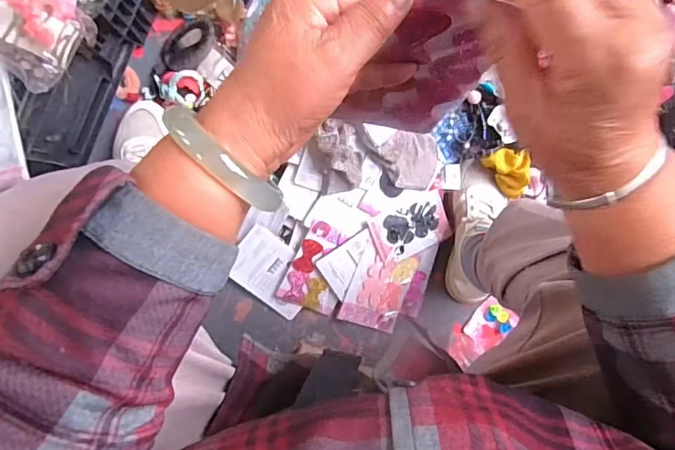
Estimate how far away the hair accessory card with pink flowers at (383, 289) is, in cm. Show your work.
Edge pixels: (368, 233), (337, 319)
Actual size ≈ 14.7 cm
Size in the image = √((368 − 337)² + (319 − 233)²) = 91 px
Focal length ≈ 460 px
Distance from the camera = focal length × actual size ÷ size in the image = 460 × 14.7 ÷ 91 = 74.3 cm
